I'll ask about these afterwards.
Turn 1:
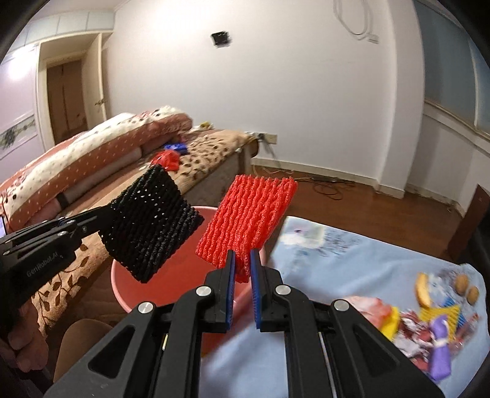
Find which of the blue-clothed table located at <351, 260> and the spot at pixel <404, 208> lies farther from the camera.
the spot at pixel <404, 208>
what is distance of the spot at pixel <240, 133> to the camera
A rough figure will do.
approx. 0.88 meters
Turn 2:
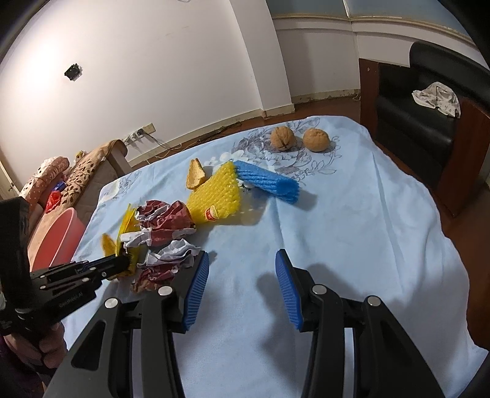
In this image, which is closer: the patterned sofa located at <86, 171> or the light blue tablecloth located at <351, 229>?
the light blue tablecloth
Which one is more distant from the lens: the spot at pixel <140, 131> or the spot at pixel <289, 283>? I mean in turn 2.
the spot at pixel <140, 131>
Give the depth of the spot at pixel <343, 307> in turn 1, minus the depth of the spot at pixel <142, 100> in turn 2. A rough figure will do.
-1.24 meters
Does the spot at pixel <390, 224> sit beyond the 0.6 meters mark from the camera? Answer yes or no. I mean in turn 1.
yes
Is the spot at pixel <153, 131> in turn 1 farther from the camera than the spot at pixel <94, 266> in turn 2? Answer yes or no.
yes
